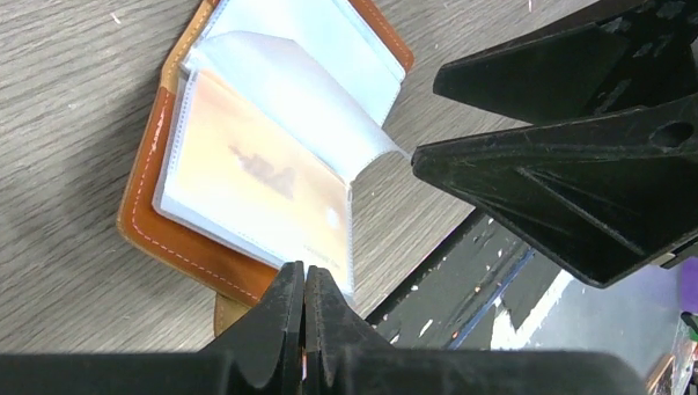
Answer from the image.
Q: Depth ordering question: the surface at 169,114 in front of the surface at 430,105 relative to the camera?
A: yes
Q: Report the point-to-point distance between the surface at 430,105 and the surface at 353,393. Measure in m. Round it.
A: The straight-line distance between the surface at 430,105 and the surface at 353,393 is 0.26 m.
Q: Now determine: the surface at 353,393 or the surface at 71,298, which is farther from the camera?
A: From the camera's viewpoint, the farther of the surface at 353,393 and the surface at 71,298 is the surface at 71,298.
